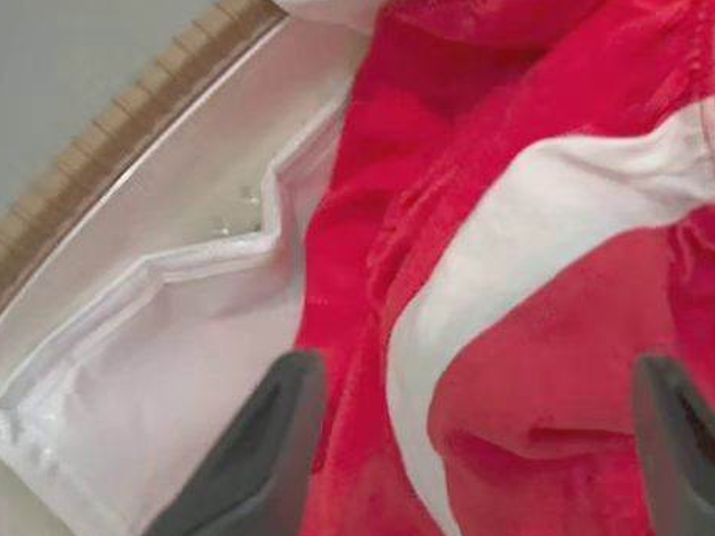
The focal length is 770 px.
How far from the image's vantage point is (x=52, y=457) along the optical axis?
0.627 feet

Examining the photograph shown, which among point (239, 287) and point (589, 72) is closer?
point (589, 72)

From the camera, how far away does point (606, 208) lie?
146mm

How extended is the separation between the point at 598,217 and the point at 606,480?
2.17 inches

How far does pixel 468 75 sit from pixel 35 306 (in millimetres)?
124

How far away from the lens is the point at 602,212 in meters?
0.15

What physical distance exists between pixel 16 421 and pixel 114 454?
29 millimetres

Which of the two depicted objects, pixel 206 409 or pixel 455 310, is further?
pixel 206 409

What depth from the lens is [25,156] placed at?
0.36m

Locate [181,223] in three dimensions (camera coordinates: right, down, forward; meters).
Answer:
(-0.046, -0.012, 0.212)

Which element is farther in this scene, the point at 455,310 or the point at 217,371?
the point at 217,371

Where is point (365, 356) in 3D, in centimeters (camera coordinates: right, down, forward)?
(0.3, 2.4, 21.2)

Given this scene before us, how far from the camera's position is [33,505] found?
0.19 m

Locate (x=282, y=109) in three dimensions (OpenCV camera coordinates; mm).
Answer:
(-19, -43, 216)

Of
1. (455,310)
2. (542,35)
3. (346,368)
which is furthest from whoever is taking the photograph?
(346,368)

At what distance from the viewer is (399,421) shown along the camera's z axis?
17.6cm

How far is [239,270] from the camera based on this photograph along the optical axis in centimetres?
22.5

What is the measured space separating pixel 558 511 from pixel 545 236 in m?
0.06

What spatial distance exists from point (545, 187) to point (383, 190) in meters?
0.09

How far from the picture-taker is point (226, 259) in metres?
0.22

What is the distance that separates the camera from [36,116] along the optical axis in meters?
0.37

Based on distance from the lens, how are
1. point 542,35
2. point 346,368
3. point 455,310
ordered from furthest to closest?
1. point 346,368
2. point 542,35
3. point 455,310

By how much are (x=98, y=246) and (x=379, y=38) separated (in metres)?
0.09
